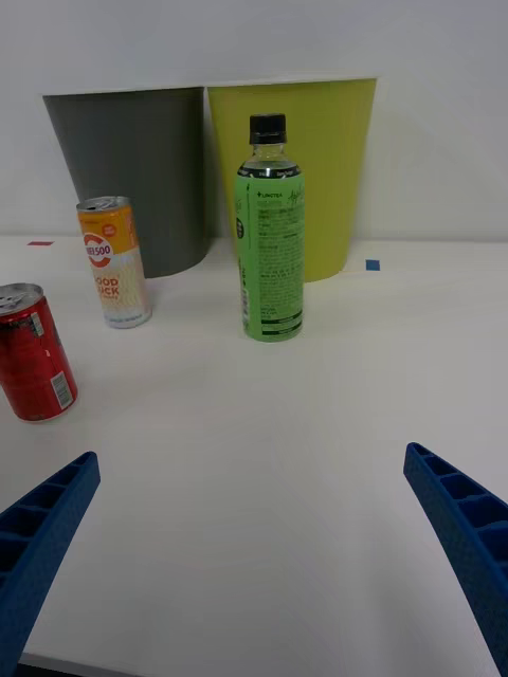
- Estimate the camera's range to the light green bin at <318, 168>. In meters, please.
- 0.459 meters
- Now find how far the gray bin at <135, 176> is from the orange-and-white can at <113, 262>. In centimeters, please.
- 14.0 centimeters
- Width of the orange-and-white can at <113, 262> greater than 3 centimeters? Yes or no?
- Yes
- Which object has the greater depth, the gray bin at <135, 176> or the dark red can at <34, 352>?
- The gray bin
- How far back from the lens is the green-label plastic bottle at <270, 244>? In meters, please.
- 0.370 meters
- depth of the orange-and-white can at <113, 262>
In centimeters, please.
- 42.2 centimeters
